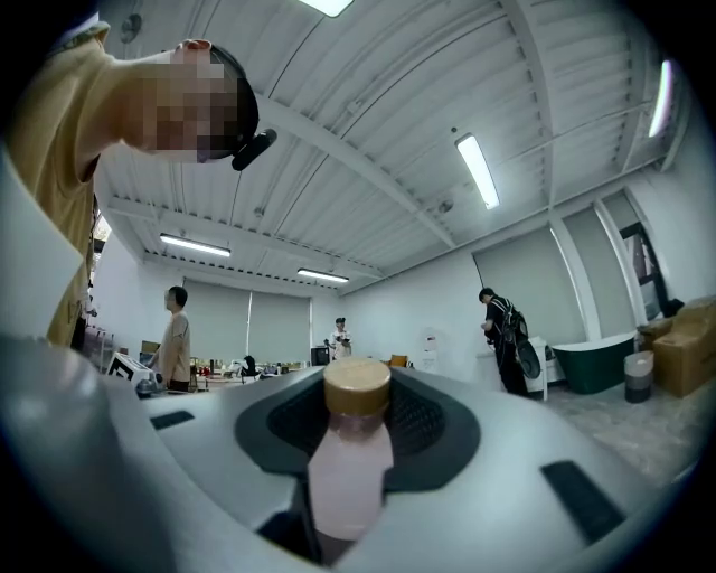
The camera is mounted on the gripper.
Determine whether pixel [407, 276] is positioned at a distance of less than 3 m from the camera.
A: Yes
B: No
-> B
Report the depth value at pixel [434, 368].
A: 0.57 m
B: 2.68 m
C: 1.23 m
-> B
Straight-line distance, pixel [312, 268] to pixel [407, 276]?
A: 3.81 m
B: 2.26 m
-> B
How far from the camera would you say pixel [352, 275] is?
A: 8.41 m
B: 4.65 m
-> B
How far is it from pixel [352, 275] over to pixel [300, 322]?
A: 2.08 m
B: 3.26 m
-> A
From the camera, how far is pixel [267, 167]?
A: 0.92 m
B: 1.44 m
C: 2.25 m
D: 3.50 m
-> B
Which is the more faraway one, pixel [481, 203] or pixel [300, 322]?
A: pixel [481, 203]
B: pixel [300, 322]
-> B
